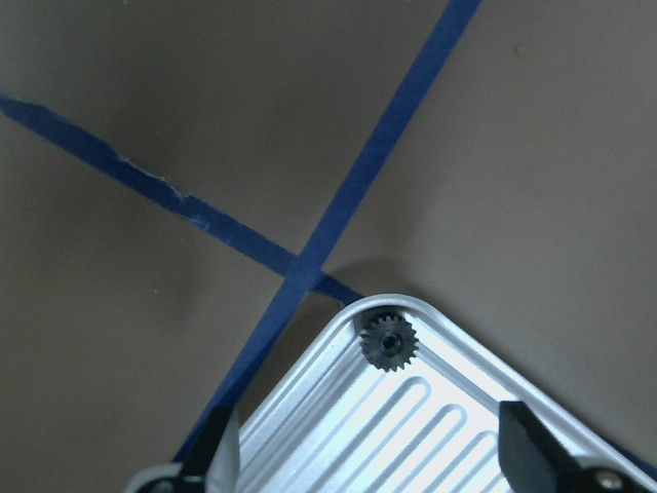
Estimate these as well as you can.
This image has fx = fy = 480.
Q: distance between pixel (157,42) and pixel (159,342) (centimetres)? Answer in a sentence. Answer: The real-world distance between pixel (157,42) and pixel (159,342) is approximately 11.2 cm.
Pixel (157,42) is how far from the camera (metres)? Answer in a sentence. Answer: In camera coordinates, pixel (157,42) has a depth of 0.169 m.
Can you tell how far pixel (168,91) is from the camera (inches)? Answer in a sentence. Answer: The distance from the camera to pixel (168,91) is 6.8 in.
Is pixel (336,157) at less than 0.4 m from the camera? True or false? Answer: True
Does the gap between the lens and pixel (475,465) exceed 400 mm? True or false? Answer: False
